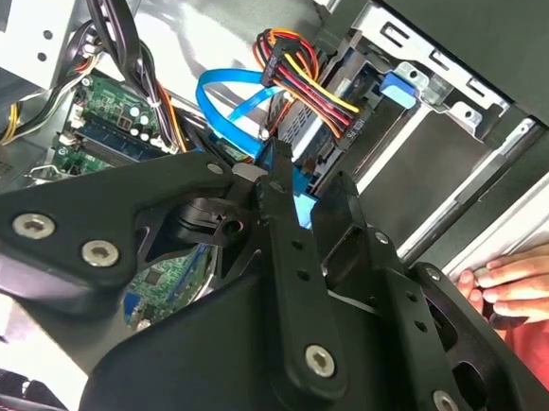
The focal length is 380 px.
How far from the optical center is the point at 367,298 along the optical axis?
0.10 metres

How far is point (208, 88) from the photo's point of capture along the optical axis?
0.33 metres

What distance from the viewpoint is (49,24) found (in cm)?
15.0

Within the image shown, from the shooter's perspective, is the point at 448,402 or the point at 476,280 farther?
the point at 476,280

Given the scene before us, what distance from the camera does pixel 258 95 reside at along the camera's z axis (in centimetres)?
26.4

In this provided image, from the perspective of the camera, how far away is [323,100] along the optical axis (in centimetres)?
17.8

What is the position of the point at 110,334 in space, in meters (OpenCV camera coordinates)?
(-0.030, 0.024, 0.070)

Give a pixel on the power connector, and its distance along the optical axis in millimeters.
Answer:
(350, 125), 177 millimeters

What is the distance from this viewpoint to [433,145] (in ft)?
0.83

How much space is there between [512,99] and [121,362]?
17.7cm

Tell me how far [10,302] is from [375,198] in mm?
268

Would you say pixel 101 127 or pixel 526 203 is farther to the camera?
pixel 526 203

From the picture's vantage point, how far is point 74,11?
0.15 metres

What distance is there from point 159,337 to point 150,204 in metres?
0.03

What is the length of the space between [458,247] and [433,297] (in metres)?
0.10

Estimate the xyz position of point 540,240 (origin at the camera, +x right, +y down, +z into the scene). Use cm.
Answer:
(31.3, 4.1, 43.0)

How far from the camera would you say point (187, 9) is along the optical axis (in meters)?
0.29

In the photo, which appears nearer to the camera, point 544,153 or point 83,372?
point 83,372
